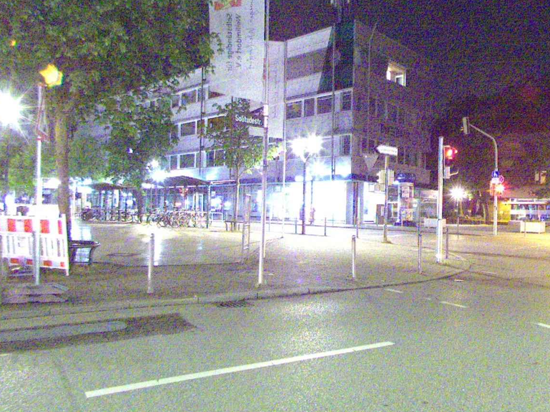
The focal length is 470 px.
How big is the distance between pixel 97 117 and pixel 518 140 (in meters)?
48.5

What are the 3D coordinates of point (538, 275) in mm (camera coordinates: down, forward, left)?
(1492, 10154, -5847)

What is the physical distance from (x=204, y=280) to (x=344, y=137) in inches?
1447

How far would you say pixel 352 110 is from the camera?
37.8m

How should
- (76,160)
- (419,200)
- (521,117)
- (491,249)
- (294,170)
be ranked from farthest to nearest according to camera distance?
1. (521,117)
2. (419,200)
3. (294,170)
4. (76,160)
5. (491,249)

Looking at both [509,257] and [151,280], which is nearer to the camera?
[151,280]

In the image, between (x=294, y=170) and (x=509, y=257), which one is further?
(x=294, y=170)

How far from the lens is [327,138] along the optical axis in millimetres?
40246

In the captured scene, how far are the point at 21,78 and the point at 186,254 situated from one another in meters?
5.33

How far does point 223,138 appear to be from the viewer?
73.6 feet

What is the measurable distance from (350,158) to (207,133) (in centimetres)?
1724

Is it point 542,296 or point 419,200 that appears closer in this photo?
point 542,296

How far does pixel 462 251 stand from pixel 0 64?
45.3 feet

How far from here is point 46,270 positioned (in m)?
9.15

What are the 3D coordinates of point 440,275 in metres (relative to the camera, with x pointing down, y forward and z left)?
(1.46, 10.19, -3.64)

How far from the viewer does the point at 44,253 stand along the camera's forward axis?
29.8 feet

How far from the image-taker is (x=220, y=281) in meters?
8.46

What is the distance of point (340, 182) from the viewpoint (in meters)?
44.4

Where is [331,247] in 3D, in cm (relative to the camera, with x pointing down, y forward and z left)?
(129, 1524, -185)

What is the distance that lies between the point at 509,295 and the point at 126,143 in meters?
25.8

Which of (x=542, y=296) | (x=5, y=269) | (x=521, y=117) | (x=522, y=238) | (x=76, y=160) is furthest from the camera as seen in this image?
(x=521, y=117)

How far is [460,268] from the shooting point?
1140cm

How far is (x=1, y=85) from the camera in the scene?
8.47 m
